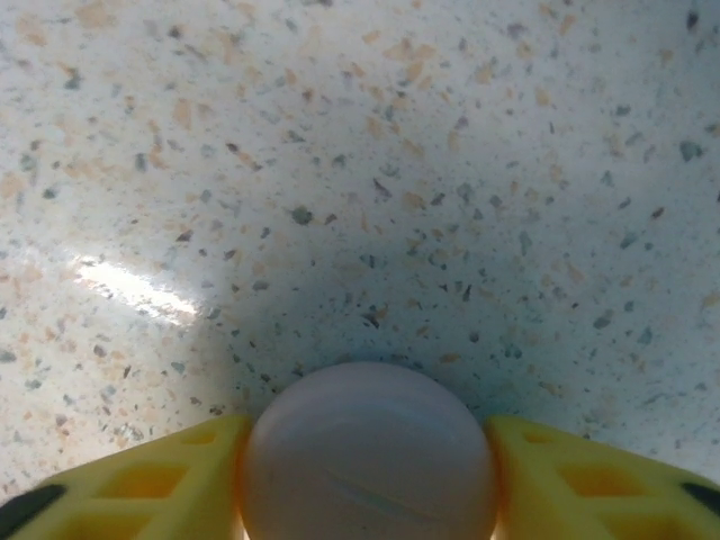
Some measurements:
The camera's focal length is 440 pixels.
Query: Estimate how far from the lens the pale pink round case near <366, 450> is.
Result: 7.6 cm
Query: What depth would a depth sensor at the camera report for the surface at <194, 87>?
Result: 7.6 cm
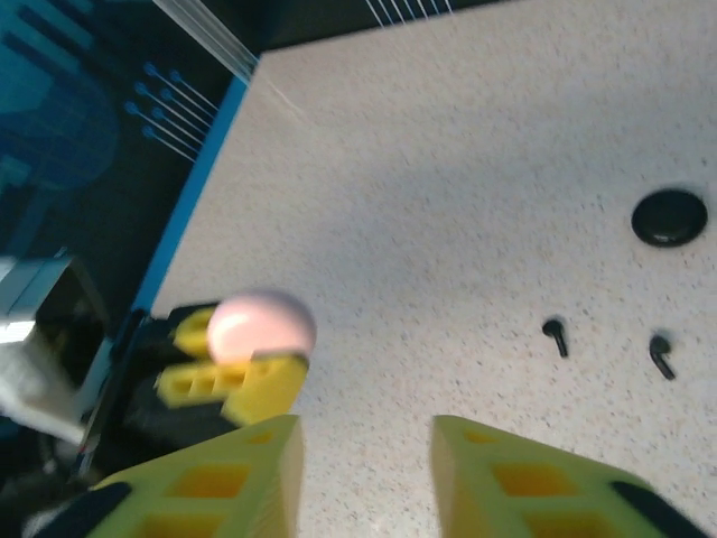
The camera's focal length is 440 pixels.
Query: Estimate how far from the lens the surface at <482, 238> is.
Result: 43.4 cm
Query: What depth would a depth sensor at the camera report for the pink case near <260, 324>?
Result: 19.3 cm
